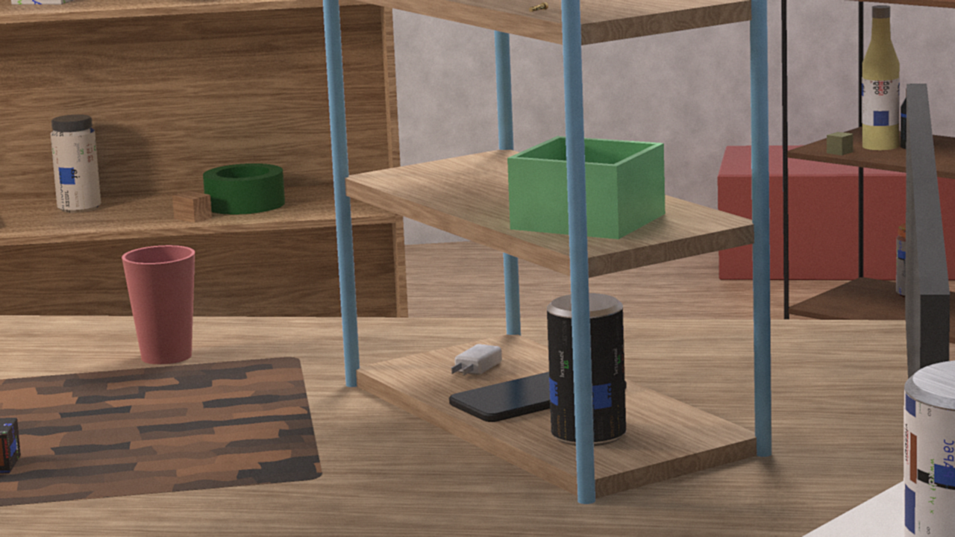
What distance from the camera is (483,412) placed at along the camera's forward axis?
2105 mm

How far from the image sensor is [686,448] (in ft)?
6.60

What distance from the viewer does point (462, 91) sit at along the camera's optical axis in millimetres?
5463

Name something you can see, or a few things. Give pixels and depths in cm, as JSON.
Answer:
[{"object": "can", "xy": [601, 369], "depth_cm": 200.8}, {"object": "bin", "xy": [607, 186], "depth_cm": 194.5}]

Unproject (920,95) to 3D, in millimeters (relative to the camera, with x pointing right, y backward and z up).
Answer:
(436, -2303, 171)

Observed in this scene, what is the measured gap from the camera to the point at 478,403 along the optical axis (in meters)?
2.13

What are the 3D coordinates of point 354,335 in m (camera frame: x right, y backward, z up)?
(-0.119, -2.263, -0.065)

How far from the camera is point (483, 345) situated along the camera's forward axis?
2.27 metres

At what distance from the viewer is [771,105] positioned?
18.129ft

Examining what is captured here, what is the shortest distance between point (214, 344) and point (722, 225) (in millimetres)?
670

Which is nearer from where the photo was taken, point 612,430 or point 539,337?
point 612,430

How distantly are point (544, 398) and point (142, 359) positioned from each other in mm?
478

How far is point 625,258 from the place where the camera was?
1919 mm

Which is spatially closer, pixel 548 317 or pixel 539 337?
pixel 548 317

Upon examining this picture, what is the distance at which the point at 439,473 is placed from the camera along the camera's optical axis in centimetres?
202.7

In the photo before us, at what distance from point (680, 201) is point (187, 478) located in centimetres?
49.7

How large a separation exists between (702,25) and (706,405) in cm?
42.0
